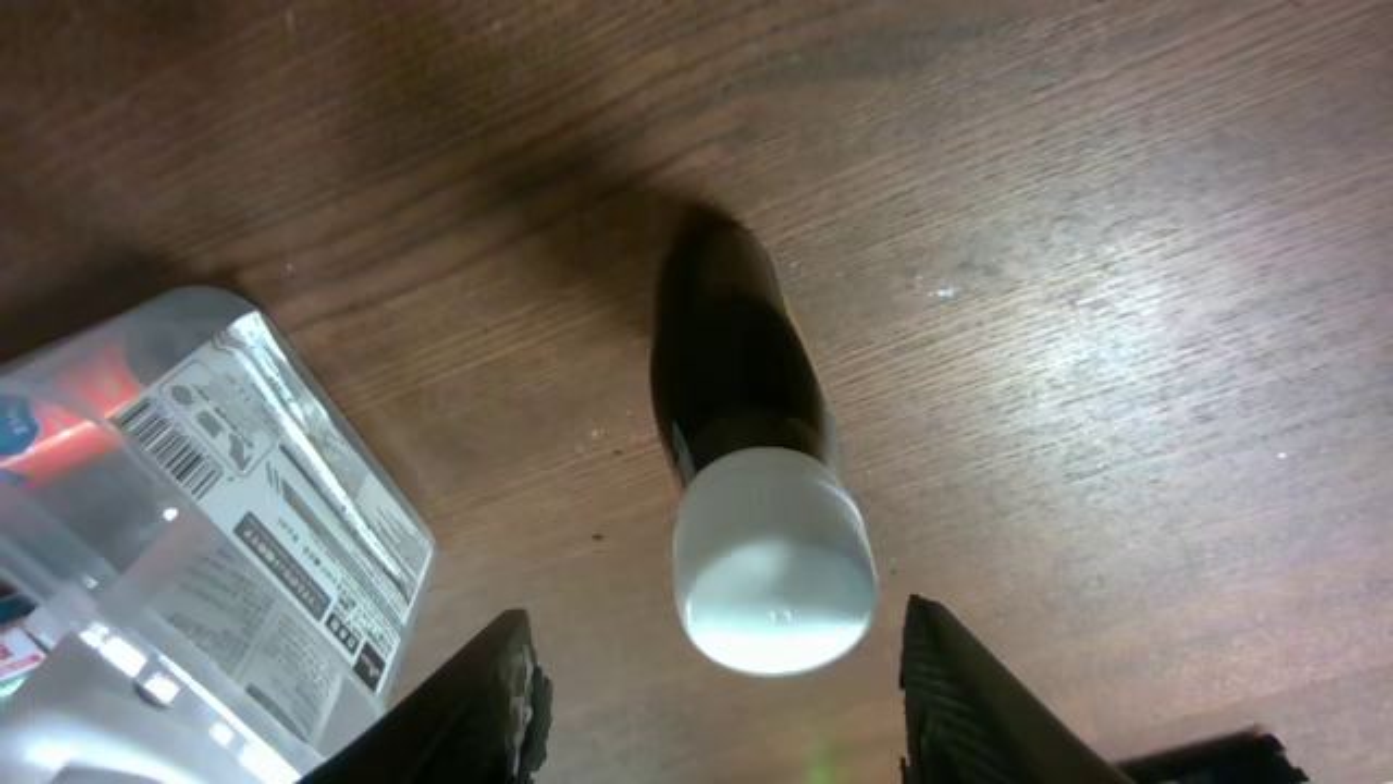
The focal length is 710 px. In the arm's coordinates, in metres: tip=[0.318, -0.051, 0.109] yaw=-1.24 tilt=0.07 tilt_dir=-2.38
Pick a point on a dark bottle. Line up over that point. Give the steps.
Dark bottle: pixel (771, 552)
Where the gripper would land: (687, 613)
Gap right in the image ≈ 0.011 m
Gap up in the image ≈ 0.011 m
Image right, in the arm's axes = (cos(yaw), sin(yaw)) = (cos(-1.24), sin(-1.24)) = (0.325, -0.946)
Image up, in the arm's axes = (-sin(yaw), cos(yaw)) = (0.946, 0.325)
Move = gap right × image right + gap up × image up = 0.011 × (0.325, -0.946) + 0.011 × (0.946, 0.325) = (0.014, -0.007) m
Target = tip + move = (0.318, -0.051) + (0.014, -0.007) = (0.332, -0.058) m
Distance to move = √(0.014² + (-0.007)²) = 0.016 m
Already lined up (within 0.02 m)? 0.016 < 0.02, so yes
